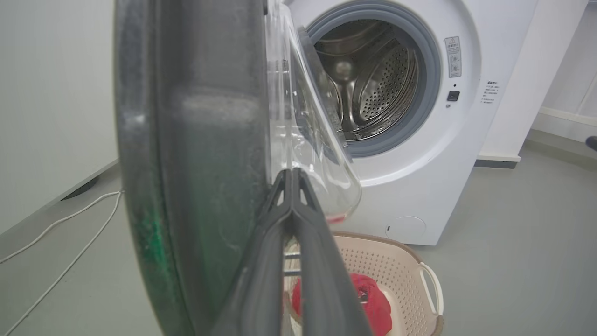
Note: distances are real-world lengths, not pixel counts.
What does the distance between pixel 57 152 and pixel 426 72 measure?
3.866 feet

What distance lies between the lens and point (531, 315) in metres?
0.54

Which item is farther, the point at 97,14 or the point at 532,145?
the point at 532,145

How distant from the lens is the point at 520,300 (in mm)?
574

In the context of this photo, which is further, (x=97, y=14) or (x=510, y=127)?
(x=510, y=127)

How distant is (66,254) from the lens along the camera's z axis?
0.68 m

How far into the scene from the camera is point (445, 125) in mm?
532

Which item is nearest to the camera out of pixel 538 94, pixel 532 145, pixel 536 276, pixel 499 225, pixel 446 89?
pixel 446 89

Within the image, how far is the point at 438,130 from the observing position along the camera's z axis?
540mm

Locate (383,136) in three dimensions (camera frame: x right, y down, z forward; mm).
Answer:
(216, -62, 576)

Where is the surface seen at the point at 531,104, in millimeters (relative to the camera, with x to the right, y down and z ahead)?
(1087, -262, 1015)

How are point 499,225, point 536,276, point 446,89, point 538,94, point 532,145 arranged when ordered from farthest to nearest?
1. point 532,145
2. point 538,94
3. point 499,225
4. point 536,276
5. point 446,89

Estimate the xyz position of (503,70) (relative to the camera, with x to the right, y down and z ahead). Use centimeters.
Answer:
(41.6, -18.3, 44.6)

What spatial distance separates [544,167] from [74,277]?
204.8cm

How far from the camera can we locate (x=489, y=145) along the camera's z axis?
1.12 meters

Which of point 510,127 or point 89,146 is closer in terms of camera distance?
point 89,146

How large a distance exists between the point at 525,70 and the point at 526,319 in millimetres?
993

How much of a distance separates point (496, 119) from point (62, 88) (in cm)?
180.2

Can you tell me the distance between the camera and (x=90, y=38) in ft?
2.76

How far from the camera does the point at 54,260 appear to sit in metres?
0.66

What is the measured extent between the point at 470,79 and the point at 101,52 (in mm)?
1273

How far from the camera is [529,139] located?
1.43 metres

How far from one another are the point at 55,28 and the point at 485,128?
4.283 ft
